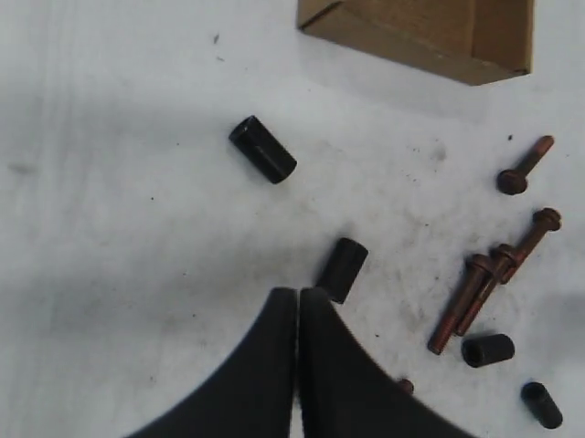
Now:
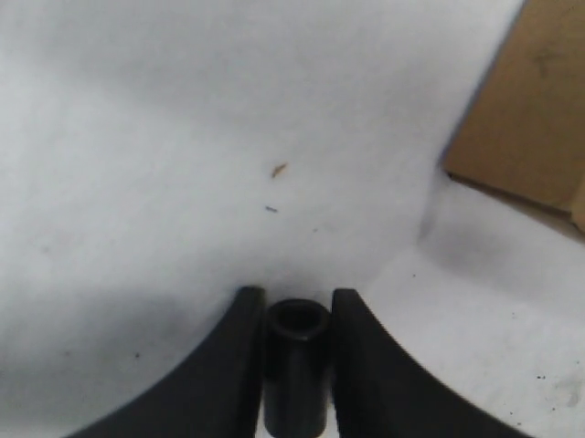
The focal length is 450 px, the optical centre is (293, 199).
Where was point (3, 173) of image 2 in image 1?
[109, 56]
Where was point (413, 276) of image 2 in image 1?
[310, 90]
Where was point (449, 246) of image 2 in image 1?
[322, 72]
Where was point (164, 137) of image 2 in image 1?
[168, 32]
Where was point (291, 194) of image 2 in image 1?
[233, 53]
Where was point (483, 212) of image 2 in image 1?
[331, 52]
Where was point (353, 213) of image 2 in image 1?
[266, 60]
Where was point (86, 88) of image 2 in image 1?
[132, 15]
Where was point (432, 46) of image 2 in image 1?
out of view
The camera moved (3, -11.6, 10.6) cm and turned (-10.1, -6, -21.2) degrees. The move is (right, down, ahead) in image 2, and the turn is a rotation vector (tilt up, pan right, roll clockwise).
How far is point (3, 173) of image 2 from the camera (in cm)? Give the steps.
Same point in image 1: (109, 56)
Lens distortion: small
Corrected for the turn = (109, 56) rotated by (10.1, 6, 21.2) degrees = (229, -83)
Parallax in y = -83 - 173 = -256 px
Pixels from centre = -83 - 199 = -282 px
Depth = (focal length · move down - pixels from centre · move ahead) / parallax = (450 · (-11.6) - (-282) · 10.6) / (-256) = (-5220 - (-2989.2)) / (-256) = -2230.8 / (-256) = 8.7 cm
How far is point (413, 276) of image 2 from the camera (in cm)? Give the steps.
Same point in image 1: (310, 90)
Lens distortion: small
Corrected for the turn = (310, 90) rotated by (10.1, 6, 21.2) degrees = (416, 25)
Parallax in y = 25 - 276 = -251 px
Pixels from centre = 25 - 199 = -174 px
Depth = (focal length · move down - pixels from centre · move ahead) / parallax = (450 · (-11.6) - (-174) · 10.6) / (-251) = (-5220 - (-1844.4)) / (-251) = -3375.6 / (-251) = 13.4 cm
